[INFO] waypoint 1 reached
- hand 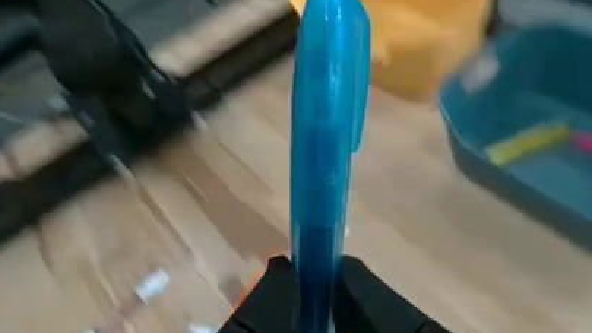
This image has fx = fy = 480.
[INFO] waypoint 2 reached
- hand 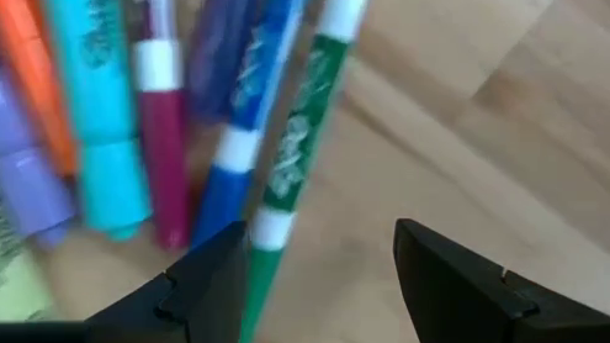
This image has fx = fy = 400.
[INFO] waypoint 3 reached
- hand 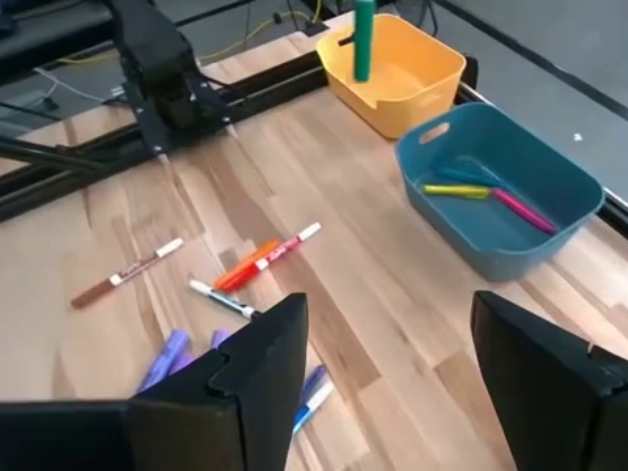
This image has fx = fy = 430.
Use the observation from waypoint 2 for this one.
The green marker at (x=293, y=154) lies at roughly 110 mm from the camera.
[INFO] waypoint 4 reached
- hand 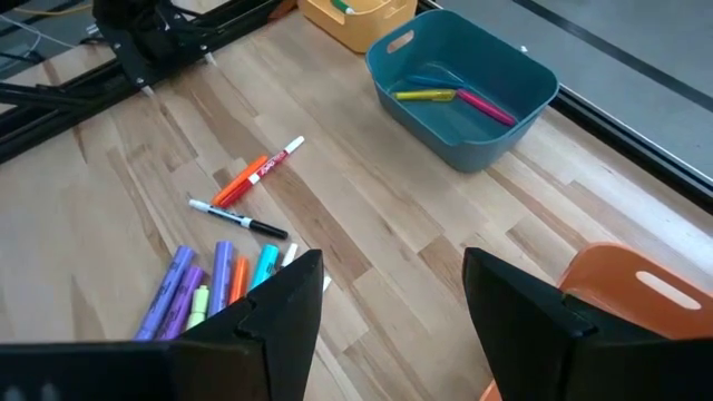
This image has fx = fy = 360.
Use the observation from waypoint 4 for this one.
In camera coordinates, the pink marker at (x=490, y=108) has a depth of 469 mm.
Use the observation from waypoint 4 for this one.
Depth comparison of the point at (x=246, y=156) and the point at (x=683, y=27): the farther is the point at (x=683, y=27).
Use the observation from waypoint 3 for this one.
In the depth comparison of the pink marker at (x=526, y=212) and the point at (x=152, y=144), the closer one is the pink marker at (x=526, y=212).
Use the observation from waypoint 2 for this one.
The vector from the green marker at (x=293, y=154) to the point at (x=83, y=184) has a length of 60 mm.
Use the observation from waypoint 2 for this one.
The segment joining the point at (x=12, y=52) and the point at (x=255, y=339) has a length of 114 mm.
